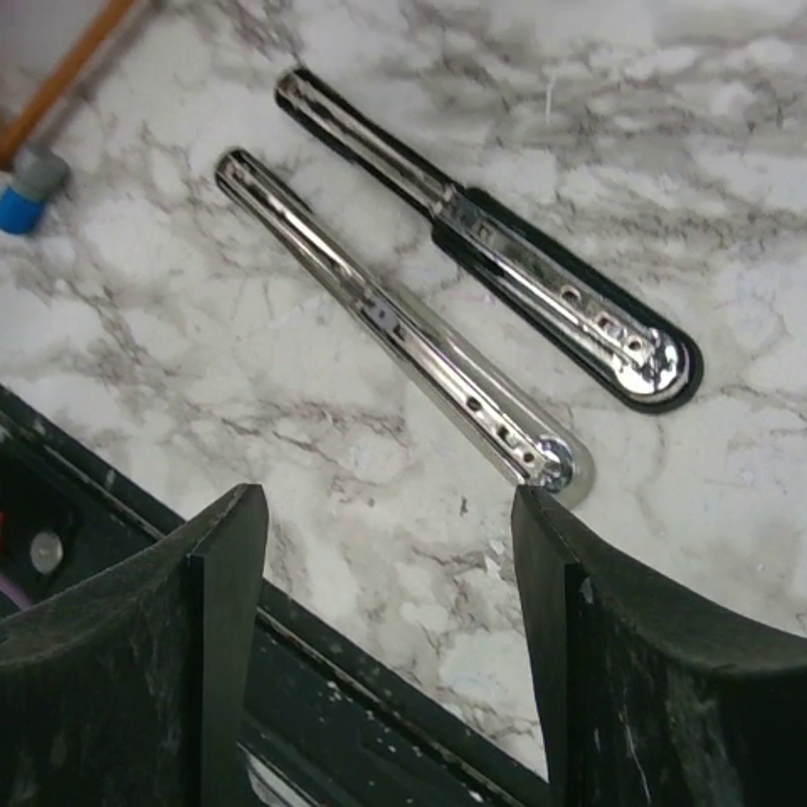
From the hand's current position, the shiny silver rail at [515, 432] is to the right.
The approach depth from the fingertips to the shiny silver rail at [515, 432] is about 5.1 in.
